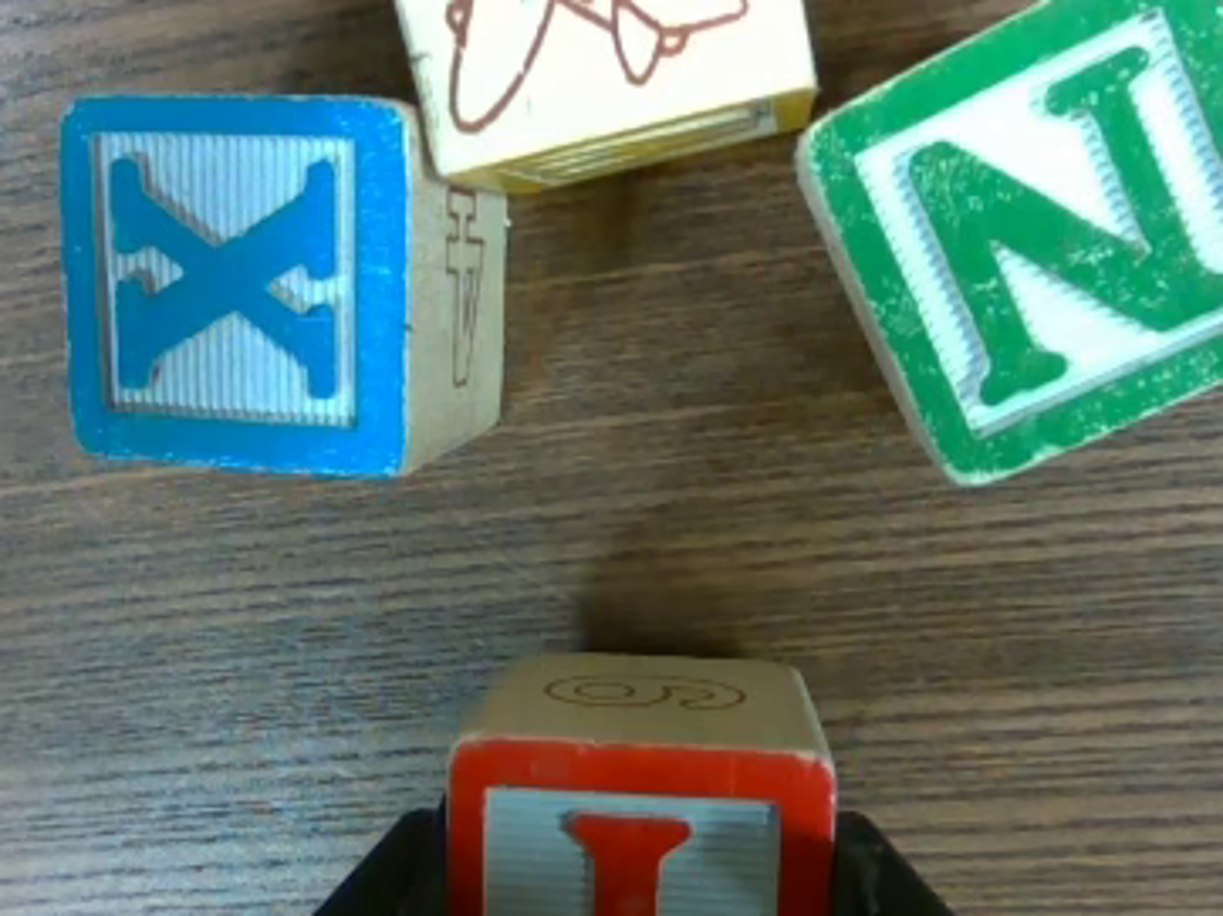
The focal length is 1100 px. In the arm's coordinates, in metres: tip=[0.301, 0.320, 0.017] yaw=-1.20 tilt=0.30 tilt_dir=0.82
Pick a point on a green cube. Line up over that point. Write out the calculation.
Green cube: pixel (1049, 184)
Going straight down, the gripper lands at: (635, 865)
Offset right in the picture ≈ 0.029 m
Offset up in the picture ≈ 0.056 m
Picture right, in the arm's axes = (cos(yaw), sin(yaw)) = (cos(-1.20), sin(-1.20)) = (0.362, -0.932)
Picture up, in the arm's axes = (-sin(yaw), cos(yaw)) = (0.932, 0.362)
Move = offset right · picture right + offset up · picture up = 0.029 · (0.362, -0.932) + 0.056 · (0.932, 0.362) = (0.063, -0.007) m
Target = tip + move = (0.301, 0.320) + (0.063, -0.007) = (0.364, 0.313) m
Length of the move = √(0.063² + (-0.007)²) = 0.063 m
Lined up before the move (within 0.02 m)? 0.063 ≥ 0.02, so no
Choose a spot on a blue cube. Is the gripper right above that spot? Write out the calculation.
Blue cube: pixel (285, 265)
Going straight down, the gripper lands at: (635, 865)
Offset right in the picture ≈ -0.028 m
Offset up in the picture ≈ 0.050 m
Picture right, in the arm's axes = (cos(yaw), sin(yaw)) = (cos(-1.20), sin(-1.20)) = (0.362, -0.932)
Picture up, in the arm's axes = (-sin(yaw), cos(yaw)) = (0.932, 0.362)
Move = offset right · picture right + offset up · picture up = -0.028 · (0.362, -0.932) + 0.050 · (0.932, 0.362) = (0.036, 0.044) m
Target = tip + move = (0.301, 0.320) + (0.036, 0.044) = (0.337, 0.364) m
Length of the move = √(0.036² + 0.044²) = 0.057 m
Lined up (within 0.02 m)? 0.057 ≥ 0.02, so no
